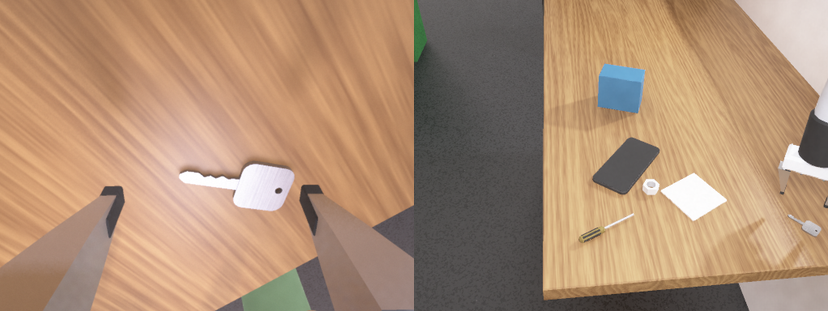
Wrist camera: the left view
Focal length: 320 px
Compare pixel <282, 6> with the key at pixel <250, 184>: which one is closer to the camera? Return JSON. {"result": "pixel <282, 6>"}
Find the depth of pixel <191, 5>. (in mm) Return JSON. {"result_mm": 114}
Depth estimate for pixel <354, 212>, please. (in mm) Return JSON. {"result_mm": 178}
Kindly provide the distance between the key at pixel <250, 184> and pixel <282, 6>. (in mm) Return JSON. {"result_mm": 82}
